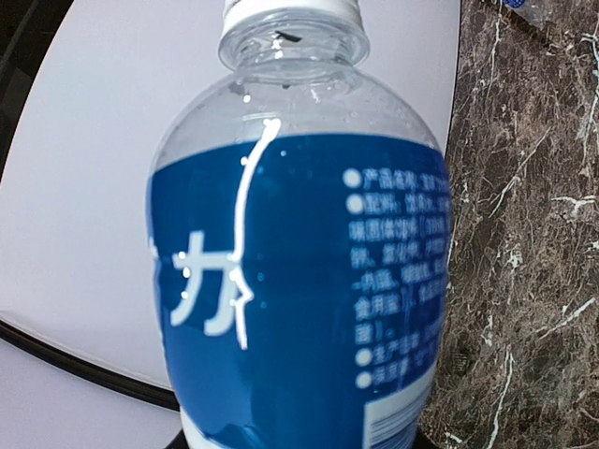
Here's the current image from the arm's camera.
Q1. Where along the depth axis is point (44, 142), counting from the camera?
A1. 53.3 centimetres

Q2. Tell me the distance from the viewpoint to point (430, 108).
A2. 63.4 centimetres

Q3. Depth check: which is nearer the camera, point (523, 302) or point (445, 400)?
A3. point (523, 302)

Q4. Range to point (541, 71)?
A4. 34.9 centimetres

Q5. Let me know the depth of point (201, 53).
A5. 57.9 centimetres

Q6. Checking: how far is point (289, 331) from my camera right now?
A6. 5.1 centimetres

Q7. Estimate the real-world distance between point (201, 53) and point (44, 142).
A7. 39.2 centimetres

